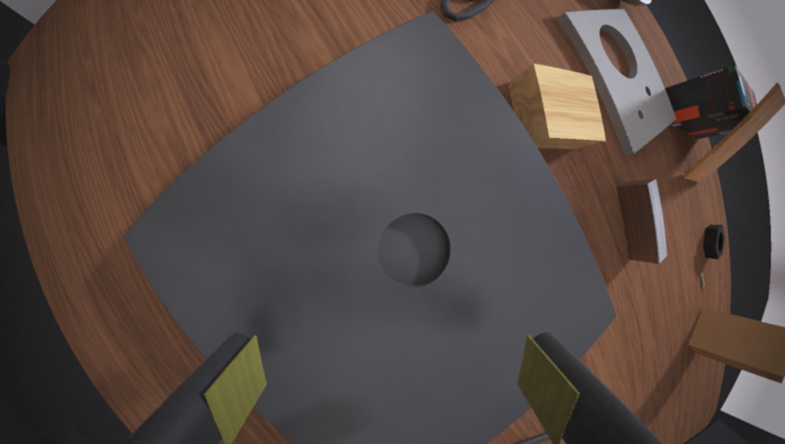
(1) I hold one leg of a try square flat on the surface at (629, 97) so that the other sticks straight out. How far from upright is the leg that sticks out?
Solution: ~0°
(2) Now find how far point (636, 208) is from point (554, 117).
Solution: ~11 cm
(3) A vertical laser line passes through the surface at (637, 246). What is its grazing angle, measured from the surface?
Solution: ~0°
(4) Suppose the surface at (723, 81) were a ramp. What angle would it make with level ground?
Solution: ~90°
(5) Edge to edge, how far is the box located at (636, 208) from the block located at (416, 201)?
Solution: ~6 cm
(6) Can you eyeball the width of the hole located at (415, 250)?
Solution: ~3 cm
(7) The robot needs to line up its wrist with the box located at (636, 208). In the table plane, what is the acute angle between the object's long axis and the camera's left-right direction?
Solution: ~70°
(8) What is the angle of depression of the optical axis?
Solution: ~80°
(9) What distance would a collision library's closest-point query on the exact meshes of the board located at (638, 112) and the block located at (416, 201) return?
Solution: ~11 cm
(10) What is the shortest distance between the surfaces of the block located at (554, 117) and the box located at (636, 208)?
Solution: ~5 cm
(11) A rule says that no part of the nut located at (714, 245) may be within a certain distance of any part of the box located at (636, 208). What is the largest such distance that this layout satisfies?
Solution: ~17 cm
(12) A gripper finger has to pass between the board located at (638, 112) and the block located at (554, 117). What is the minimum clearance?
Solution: ~4 cm
